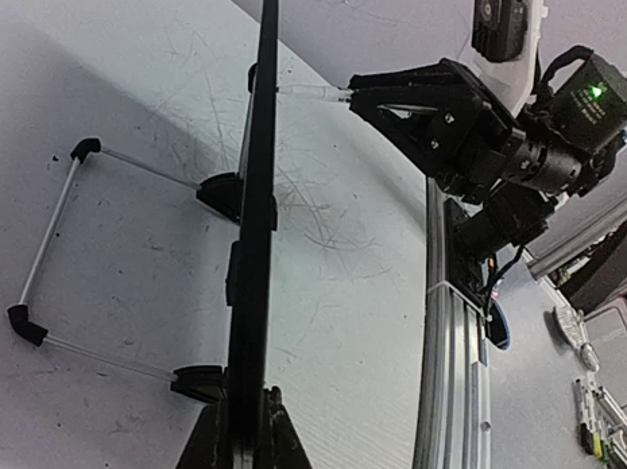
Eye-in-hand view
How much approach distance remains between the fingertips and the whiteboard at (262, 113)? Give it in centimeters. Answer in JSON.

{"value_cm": 4.2}

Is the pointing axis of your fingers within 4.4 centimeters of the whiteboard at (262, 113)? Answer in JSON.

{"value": false}

